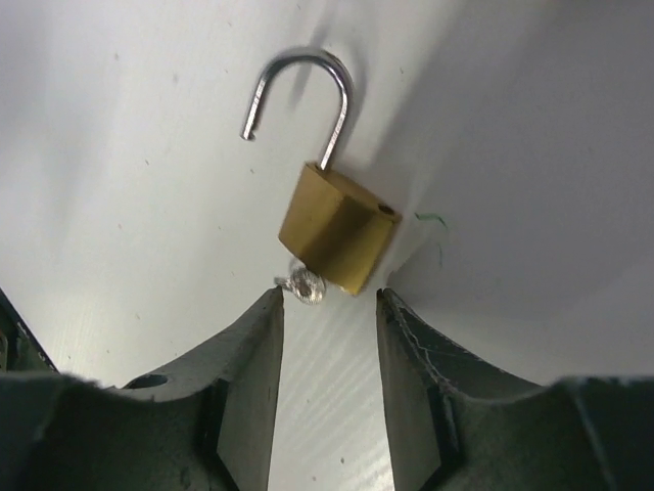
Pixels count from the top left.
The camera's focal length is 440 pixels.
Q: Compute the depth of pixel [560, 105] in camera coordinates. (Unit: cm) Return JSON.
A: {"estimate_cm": 10.9}
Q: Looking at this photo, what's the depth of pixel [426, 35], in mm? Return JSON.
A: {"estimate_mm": 123}
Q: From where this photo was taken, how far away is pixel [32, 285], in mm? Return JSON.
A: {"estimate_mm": 343}
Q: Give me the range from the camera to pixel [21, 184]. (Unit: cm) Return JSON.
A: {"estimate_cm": 30.7}
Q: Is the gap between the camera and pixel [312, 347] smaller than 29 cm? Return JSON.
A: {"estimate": true}
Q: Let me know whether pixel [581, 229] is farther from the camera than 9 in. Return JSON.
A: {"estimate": false}
